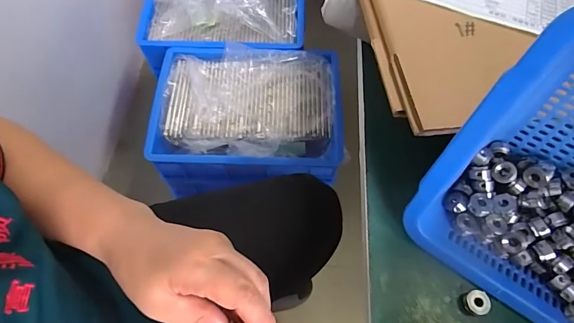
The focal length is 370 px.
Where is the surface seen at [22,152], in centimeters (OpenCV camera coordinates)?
(-22.7, -0.8, 31.7)

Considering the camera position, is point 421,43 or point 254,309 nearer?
point 254,309

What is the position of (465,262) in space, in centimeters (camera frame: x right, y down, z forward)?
(16.0, 9.0, 33.0)

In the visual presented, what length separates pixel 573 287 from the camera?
0.31 m

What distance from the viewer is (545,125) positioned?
1.060ft

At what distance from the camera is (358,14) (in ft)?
1.40

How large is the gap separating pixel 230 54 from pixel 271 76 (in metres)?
0.11

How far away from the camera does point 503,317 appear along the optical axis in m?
0.32

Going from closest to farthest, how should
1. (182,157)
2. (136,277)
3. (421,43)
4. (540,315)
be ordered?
(136,277) → (540,315) → (421,43) → (182,157)

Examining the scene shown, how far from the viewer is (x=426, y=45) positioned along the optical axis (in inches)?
14.71

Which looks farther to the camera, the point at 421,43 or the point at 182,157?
the point at 182,157

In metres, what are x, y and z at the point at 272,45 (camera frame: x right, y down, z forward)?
(-0.034, -0.272, 0.870)

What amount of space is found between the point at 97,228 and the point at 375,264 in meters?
0.27

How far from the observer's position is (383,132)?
0.48 m

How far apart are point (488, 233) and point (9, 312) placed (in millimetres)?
360

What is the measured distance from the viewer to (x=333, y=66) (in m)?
0.87

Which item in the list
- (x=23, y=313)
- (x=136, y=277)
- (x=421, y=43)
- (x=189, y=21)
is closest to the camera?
(x=23, y=313)

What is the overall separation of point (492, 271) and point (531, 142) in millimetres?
122

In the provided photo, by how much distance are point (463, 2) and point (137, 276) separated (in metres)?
0.41

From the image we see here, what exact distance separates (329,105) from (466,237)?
49.3 cm

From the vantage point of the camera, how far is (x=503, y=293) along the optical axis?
0.32m

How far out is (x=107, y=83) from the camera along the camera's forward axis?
4.248ft

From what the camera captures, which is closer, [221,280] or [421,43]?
[221,280]
